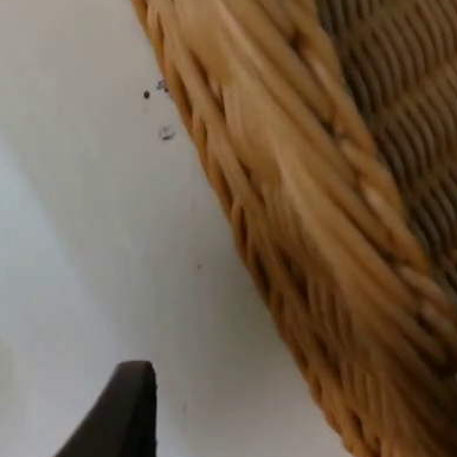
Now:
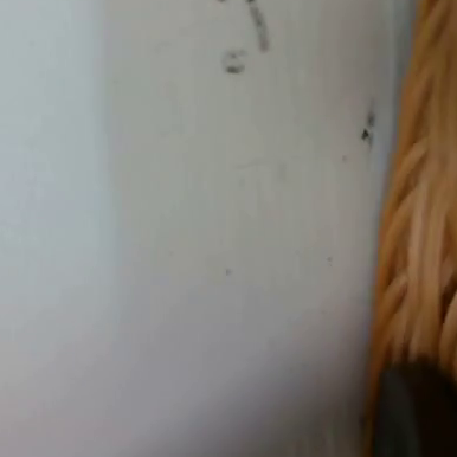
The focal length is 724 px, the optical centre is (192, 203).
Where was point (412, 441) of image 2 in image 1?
on the gripper
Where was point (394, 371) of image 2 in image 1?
on the gripper
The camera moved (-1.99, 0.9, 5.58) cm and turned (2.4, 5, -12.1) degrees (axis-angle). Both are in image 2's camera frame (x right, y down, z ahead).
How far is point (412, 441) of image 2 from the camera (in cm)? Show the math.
Same point in image 1: it moves with the camera, so can't triangulate
Estimated depth ~ 9.0 cm
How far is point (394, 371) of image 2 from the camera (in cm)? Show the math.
Same point in image 1: it moves with the camera, so can't triangulate
Estimated depth ~ 10.9 cm
